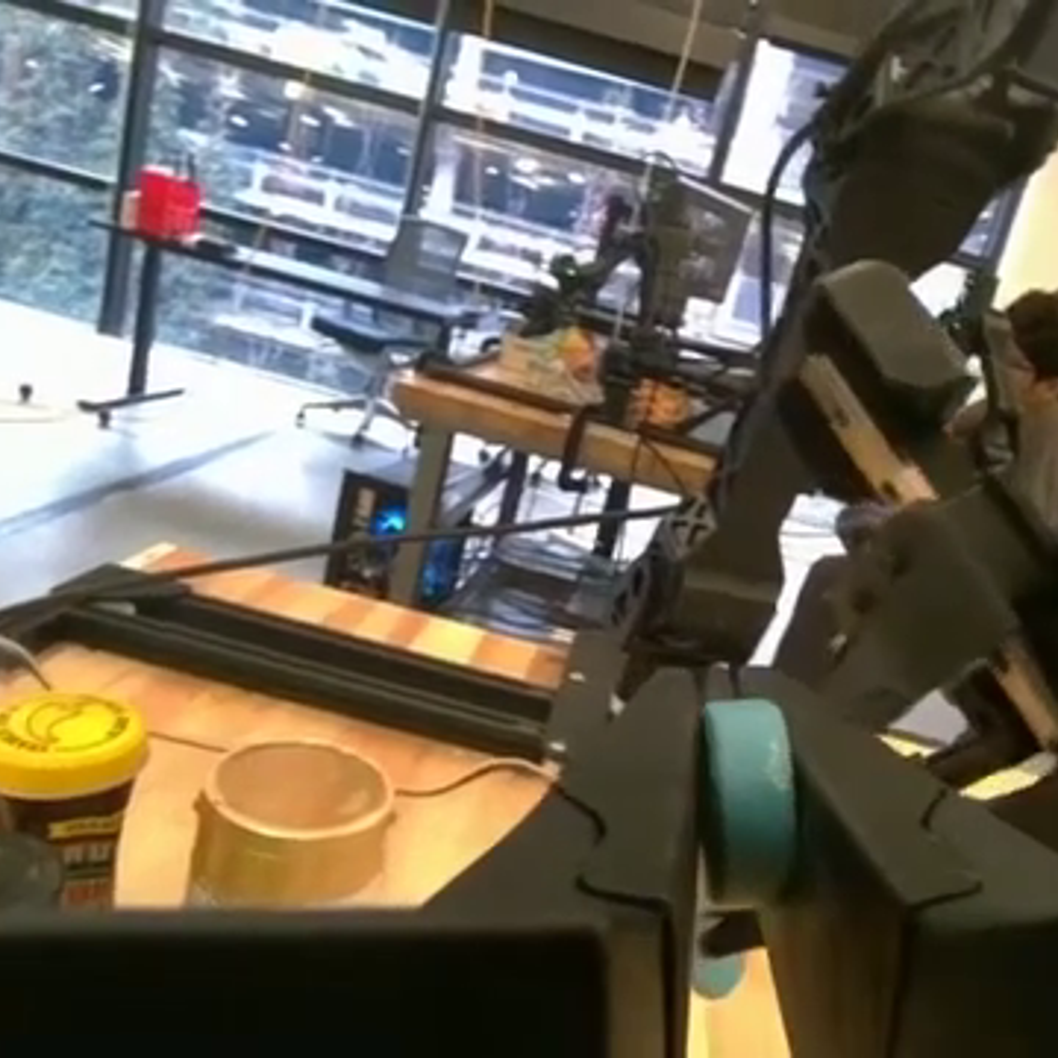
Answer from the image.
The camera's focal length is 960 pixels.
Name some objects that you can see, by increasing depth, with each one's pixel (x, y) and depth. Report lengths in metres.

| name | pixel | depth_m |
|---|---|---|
| tan tape roll | [280, 824] | 0.289 |
| wooden workbench | [442, 409] | 1.812 |
| red box | [166, 207] | 3.656 |
| black desk | [386, 298] | 3.914 |
| black office chair | [424, 254] | 3.943 |

